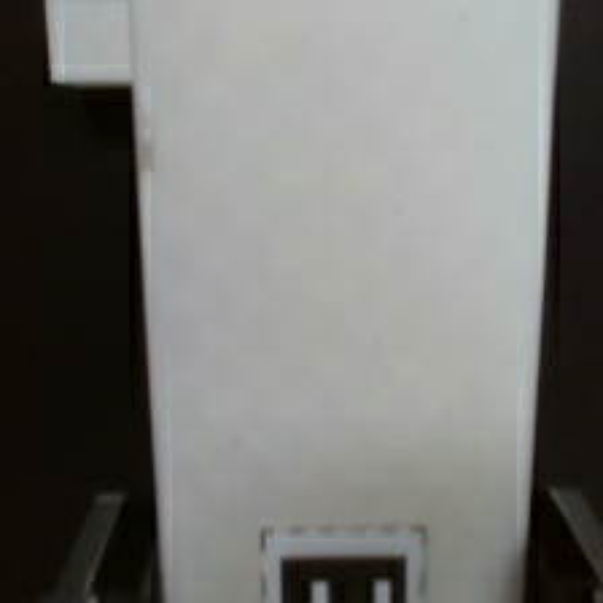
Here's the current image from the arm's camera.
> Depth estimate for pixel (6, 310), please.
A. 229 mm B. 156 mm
A
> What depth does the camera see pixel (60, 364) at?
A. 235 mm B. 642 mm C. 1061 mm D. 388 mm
A
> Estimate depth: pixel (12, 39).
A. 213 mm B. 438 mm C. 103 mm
A
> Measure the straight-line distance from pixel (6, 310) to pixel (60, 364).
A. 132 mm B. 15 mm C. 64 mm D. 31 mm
D
